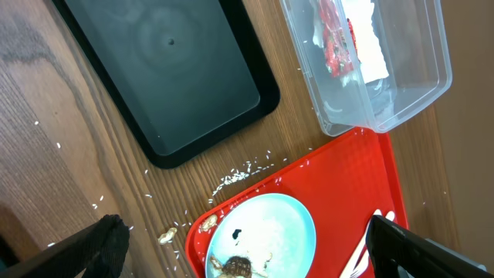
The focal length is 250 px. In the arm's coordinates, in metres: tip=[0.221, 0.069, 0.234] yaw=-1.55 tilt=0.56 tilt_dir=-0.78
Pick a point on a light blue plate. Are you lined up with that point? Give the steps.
Light blue plate: at (272, 217)
Spot straight below the gripper: (166, 151)
Gap right in the picture: about 0.154 m
Gap up in the picture: about -0.108 m
Picture right, in the arm's axes = (cos(yaw), sin(yaw)) = (cos(-1.55), sin(-1.55)) = (0.021, -1.000)
Picture up, in the arm's axes = (-sin(yaw), cos(yaw)) = (1.000, 0.021)
Move = gap right * picture right + gap up * picture up = 0.154 * (0.021, -1.000) + (-0.108) * (1.000, 0.021) = (-0.105, -0.156) m
Target = tip + move = (0.221, 0.069) + (-0.105, -0.156) = (0.116, -0.087) m
Distance to move = sqrt((-0.105)^2 + (-0.156)^2) = 0.188 m
Lined up (within 0.02 m)? 0.188 >= 0.02, so no
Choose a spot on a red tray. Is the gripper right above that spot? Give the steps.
Red tray: at (342, 181)
Spot straight below the gripper: (166, 151)
Gap right in the picture: about 0.301 m
Gap up in the picture: about -0.065 m
Picture right, in the arm's axes = (cos(yaw), sin(yaw)) = (cos(-1.55), sin(-1.55)) = (0.021, -1.000)
Picture up, in the arm's axes = (-sin(yaw), cos(yaw)) = (1.000, 0.021)
Move = gap right * picture right + gap up * picture up = 0.301 * (0.021, -1.000) + (-0.065) * (1.000, 0.021) = (-0.059, -0.302) m
Target = tip + move = (0.221, 0.069) + (-0.059, -0.302) = (0.162, -0.233) m
Distance to move = sqrt((-0.059)^2 + (-0.302)^2) = 0.308 m
Lined up (within 0.02 m)? 0.308 >= 0.02, so no
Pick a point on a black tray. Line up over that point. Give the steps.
Black tray: at (175, 56)
Spot straight below the gripper: (166, 151)
Gap right in the picture: about 0.013 m
Gap up in the picture: about 0.121 m
Picture right, in the arm's axes = (cos(yaw), sin(yaw)) = (cos(-1.55), sin(-1.55)) = (0.021, -1.000)
Picture up, in the arm's axes = (-sin(yaw), cos(yaw)) = (1.000, 0.021)
Move = gap right * picture right + gap up * picture up = 0.013 * (0.021, -1.000) + 0.121 * (1.000, 0.021) = (0.121, -0.010) m
Target = tip + move = (0.221, 0.069) + (0.121, -0.010) = (0.342, 0.059) m
Distance to move = sqrt(0.121^2 + (-0.010)^2) = 0.121 m
Already lined up (within 0.02 m)? 0.121 >= 0.02, so no
